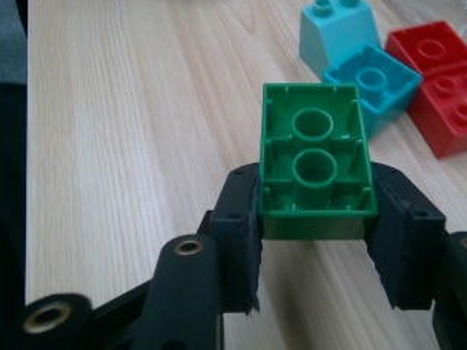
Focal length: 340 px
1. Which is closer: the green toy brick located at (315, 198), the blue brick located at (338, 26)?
The green toy brick, I think.
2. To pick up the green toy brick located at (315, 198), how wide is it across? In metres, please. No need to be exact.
Approximately 0.03 metres.
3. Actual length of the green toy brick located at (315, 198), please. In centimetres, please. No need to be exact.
Maybe 5 centimetres.
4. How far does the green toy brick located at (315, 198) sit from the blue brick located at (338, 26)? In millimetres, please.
About 104 millimetres.
